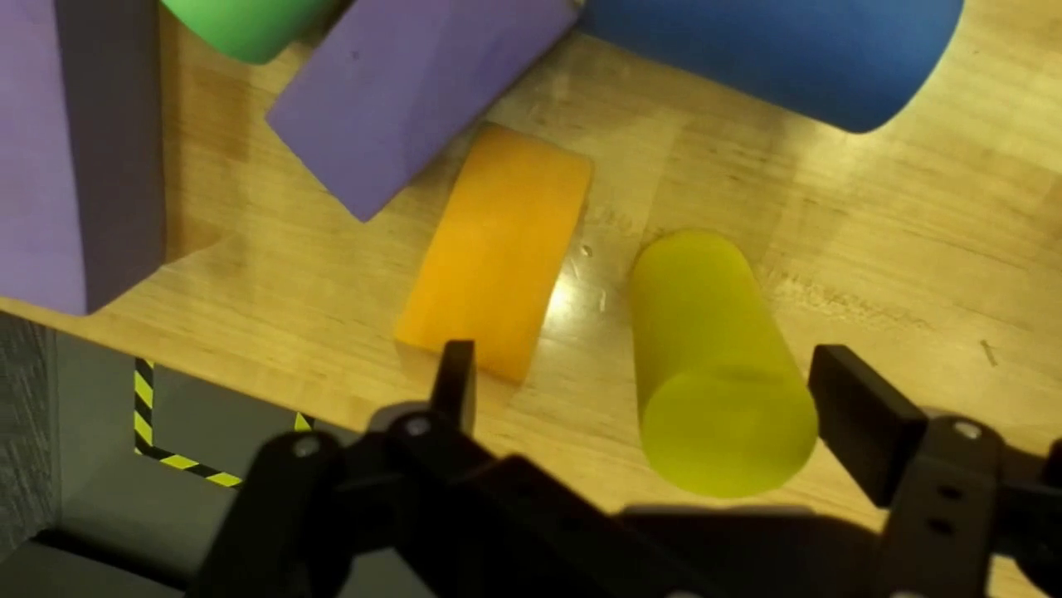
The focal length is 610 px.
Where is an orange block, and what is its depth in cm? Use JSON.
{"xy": [503, 235], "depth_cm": 16.9}
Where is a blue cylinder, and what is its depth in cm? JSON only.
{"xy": [835, 59], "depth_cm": 12.8}
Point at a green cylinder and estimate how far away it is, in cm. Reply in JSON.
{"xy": [249, 27], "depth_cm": 15.8}
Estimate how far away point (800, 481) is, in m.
0.23
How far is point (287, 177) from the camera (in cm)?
20.6
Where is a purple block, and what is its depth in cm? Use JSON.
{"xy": [415, 63], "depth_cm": 14.9}
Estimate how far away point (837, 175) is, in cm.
17.9
